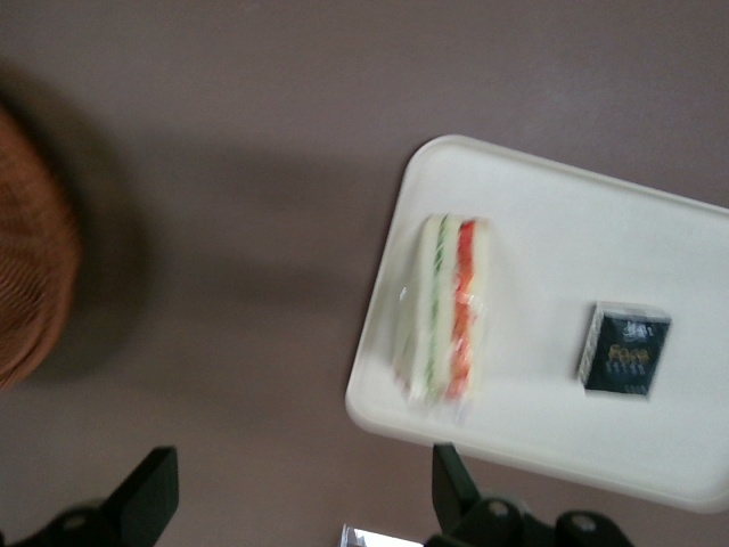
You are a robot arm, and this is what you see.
Query: Estimate the distance between the camera and the tray at (547,215). (Unit: m) Number only.
Result: 0.355
Query: please estimate depth for the basket at (27,262)
(Unit: m) Number only.
Result: 0.374
Query: Can you tell me whether pixel (302,490) or pixel (546,332) is closer to the camera?
Result: pixel (546,332)
